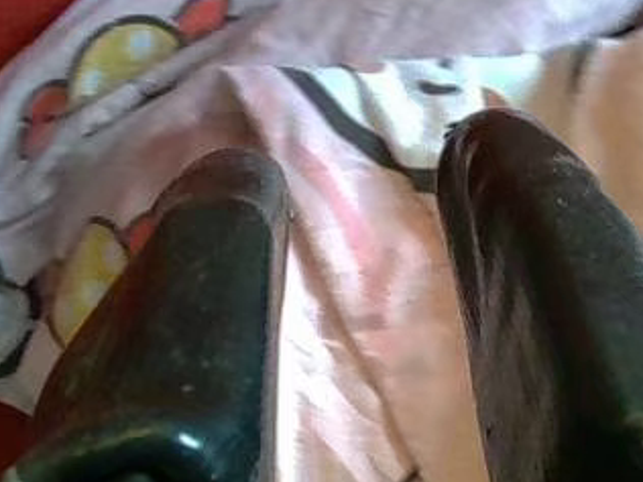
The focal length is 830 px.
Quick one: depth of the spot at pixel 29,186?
0.411 m from the camera.

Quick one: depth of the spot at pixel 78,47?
0.401 m from the camera.

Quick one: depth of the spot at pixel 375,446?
0.313 m from the camera.

